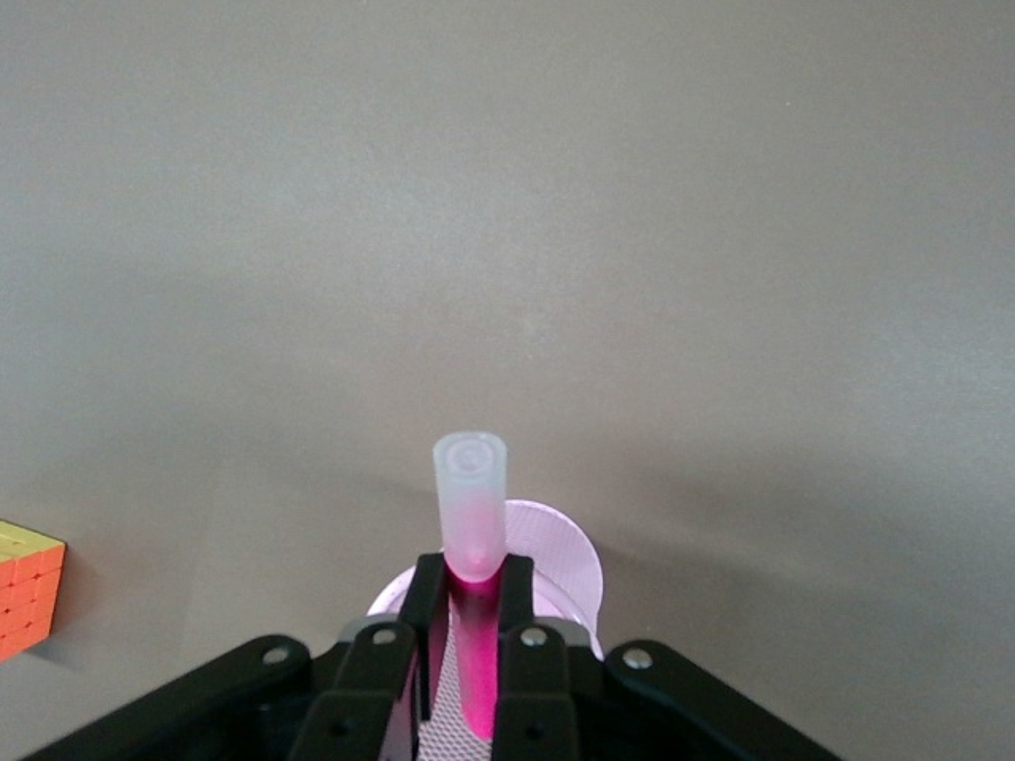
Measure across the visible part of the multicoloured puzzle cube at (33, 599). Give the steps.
Real size ≈ 6.5 cm
Opposite edges: (33, 531), (33, 646)
Size in the image = 646 - 531 = 115 px
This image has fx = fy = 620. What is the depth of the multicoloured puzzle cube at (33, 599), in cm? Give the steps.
Distance = focal length × real size / size in the image = 620 × 6.5 / 115 = 35.0 cm
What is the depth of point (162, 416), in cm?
33.5
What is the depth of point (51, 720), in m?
0.36
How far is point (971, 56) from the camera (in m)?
0.26
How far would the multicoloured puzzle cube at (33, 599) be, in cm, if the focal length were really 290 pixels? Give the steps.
Distance = focal length × real size / size in the image = 290 × 6.5 / 115 = 16.4 cm
